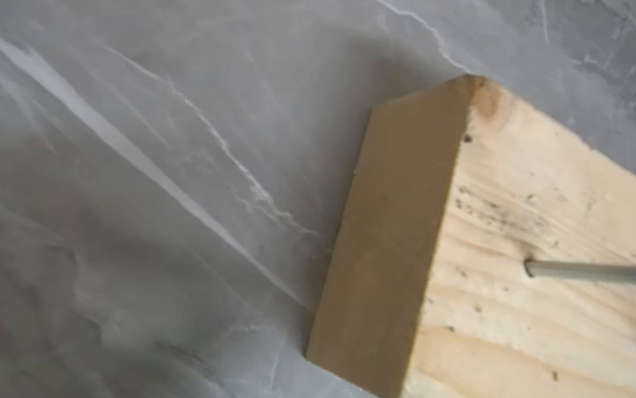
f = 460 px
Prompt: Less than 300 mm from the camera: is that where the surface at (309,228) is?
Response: Yes.

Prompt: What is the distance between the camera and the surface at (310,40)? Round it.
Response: 15 cm.

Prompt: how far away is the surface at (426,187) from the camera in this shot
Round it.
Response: 13 cm.

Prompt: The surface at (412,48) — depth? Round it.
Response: 17 cm.

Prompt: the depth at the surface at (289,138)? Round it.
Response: 14 cm.

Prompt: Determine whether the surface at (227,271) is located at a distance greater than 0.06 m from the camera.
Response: Yes.

